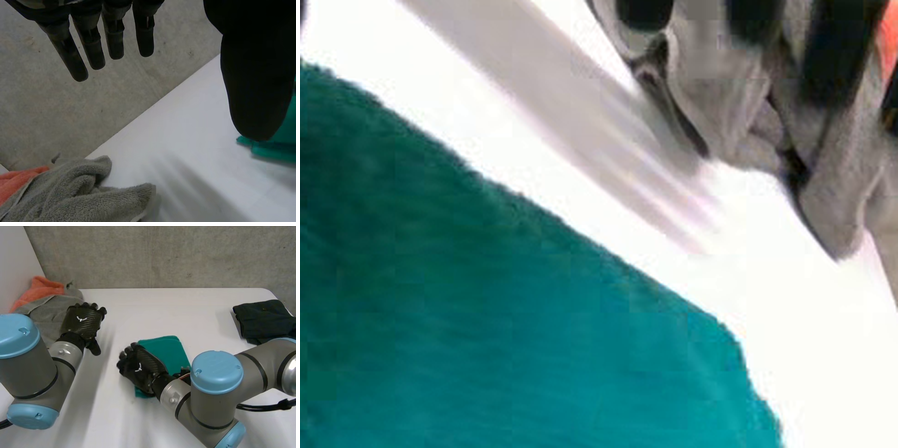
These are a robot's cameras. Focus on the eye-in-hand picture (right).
Prompt: What's the distance from my viewpoint to the spot at column 810, row 324?
[1] 23.5 cm [2] 47.7 cm
Response: [2]

Prompt: I want to know how far the spot at column 503, row 116 is from the camera.
[1] 29.8 cm [2] 59.2 cm
Response: [1]

Prompt: Distance of the spot at column 862, row 423 from the lens?
[1] 47.2 cm [2] 66.3 cm
Response: [1]

Prompt: From where this photo was taken, how far away is the spot at column 507, row 143?
[1] 29.1 cm [2] 17.9 cm
Response: [1]

